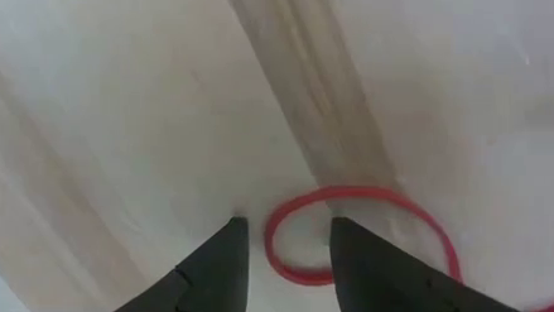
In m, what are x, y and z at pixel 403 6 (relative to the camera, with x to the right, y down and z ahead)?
(0.028, -0.033, 0.093)

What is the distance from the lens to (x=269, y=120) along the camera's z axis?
0.10 metres

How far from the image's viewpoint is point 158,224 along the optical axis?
106 millimetres

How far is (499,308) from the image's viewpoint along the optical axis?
0.06 m

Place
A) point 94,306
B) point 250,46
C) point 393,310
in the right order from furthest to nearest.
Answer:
point 94,306 → point 250,46 → point 393,310

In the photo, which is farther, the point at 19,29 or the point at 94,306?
the point at 94,306

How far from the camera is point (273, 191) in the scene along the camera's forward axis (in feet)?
0.35

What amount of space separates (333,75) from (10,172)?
0.268 feet

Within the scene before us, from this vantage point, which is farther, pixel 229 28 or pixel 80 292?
pixel 80 292

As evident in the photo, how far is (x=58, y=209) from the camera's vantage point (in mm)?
101

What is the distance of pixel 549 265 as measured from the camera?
125 millimetres

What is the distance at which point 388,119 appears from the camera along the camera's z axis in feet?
0.34

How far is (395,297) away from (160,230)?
0.06 meters

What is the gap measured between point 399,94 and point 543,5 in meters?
0.04

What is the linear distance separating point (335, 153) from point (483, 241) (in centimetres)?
5.3

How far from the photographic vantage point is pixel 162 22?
88 millimetres

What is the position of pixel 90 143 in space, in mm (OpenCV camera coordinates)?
(-45, -3, 96)
